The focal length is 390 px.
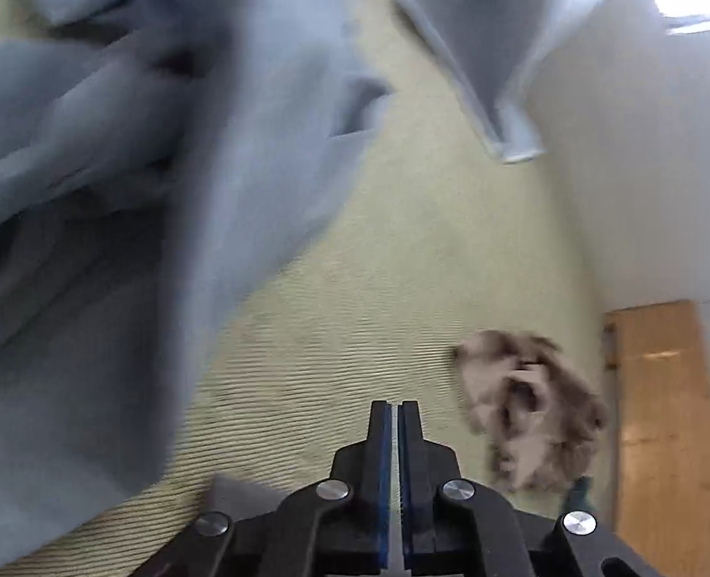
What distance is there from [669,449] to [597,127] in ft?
3.660

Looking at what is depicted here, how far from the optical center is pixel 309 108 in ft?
0.475

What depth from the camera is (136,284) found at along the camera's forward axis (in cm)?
12.8

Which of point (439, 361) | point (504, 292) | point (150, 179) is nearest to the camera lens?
point (150, 179)

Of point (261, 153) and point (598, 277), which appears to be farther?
point (598, 277)

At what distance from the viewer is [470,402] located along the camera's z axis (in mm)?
347

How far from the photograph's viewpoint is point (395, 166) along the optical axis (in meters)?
0.339

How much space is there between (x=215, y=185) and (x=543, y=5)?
73.7cm

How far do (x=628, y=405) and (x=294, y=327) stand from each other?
145.1cm

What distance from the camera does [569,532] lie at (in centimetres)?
5.6

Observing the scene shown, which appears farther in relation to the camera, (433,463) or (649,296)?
(649,296)

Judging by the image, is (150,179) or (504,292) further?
(504,292)

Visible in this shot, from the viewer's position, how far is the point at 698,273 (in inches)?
44.31

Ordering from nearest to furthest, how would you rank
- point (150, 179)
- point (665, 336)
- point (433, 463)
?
point (433, 463)
point (150, 179)
point (665, 336)

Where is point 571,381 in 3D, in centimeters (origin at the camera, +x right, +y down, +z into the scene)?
(30.6, 13.0, 47.7)

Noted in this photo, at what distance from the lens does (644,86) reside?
80.9 centimetres

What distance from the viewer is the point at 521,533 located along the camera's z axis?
0.063m

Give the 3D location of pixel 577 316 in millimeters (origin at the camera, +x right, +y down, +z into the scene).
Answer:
(600, 69, 927)

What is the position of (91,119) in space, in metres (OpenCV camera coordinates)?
(-0.064, -0.041, 0.071)

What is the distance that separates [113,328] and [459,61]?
0.637 metres

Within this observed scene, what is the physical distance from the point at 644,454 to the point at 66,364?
1.495 metres

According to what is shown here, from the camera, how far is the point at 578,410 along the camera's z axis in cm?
50.1

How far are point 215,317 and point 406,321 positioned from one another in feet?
0.657
